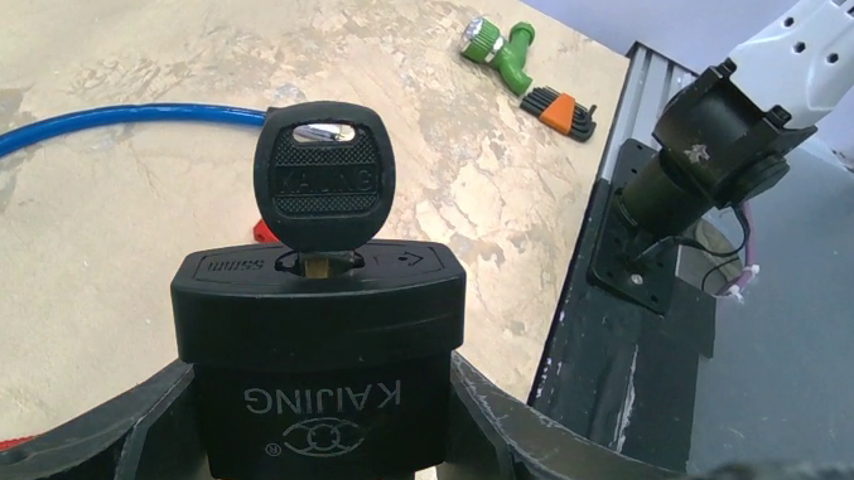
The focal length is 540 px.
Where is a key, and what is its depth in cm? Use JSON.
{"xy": [324, 184], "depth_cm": 9.5}
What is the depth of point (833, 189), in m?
0.60
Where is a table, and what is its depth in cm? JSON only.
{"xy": [6, 299], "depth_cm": 31.8}
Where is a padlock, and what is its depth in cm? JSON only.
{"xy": [321, 374], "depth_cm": 10.2}
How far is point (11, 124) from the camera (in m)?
0.39
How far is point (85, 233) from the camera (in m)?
0.35
